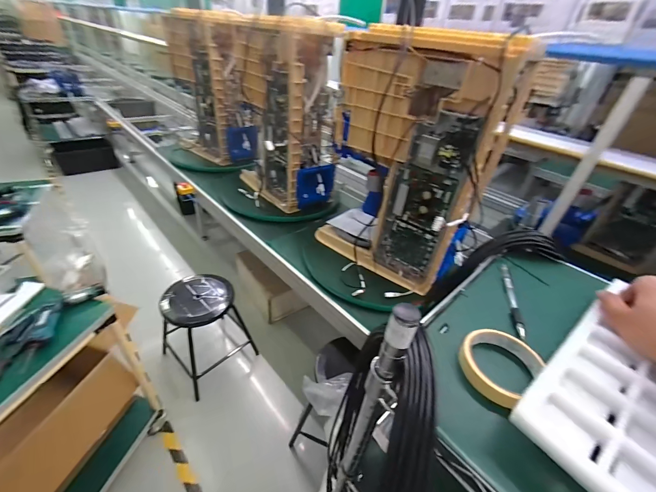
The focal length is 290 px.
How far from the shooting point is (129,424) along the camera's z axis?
1.042 metres

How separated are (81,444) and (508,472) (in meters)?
1.175

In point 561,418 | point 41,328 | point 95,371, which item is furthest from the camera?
point 95,371

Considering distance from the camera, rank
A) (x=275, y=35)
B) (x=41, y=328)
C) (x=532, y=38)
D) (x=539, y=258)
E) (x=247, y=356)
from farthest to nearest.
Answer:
(x=247, y=356), (x=275, y=35), (x=41, y=328), (x=532, y=38), (x=539, y=258)

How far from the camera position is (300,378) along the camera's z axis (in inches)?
50.86

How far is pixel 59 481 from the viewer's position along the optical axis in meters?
0.821

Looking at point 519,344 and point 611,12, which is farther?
point 611,12

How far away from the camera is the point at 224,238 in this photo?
2.130 m

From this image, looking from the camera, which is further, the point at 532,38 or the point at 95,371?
the point at 95,371

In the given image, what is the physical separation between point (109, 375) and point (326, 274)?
2.729ft

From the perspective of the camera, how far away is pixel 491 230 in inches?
81.38

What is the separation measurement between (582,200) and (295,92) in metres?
1.470

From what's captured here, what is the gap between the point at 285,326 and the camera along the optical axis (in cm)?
168.9

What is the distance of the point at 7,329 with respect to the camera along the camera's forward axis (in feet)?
2.440

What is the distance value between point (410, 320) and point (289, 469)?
1255mm

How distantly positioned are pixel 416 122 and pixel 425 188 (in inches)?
8.38

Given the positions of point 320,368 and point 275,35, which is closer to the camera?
point 320,368

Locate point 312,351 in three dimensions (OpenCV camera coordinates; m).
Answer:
(-0.082, 0.569, 1.565)

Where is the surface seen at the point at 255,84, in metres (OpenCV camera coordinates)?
(-0.329, -0.729, 1.320)

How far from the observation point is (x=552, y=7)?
88.9cm

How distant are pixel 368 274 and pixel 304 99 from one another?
0.828 meters

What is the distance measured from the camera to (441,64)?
0.817 m

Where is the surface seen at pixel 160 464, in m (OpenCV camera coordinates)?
(-0.612, 0.797, 1.063)
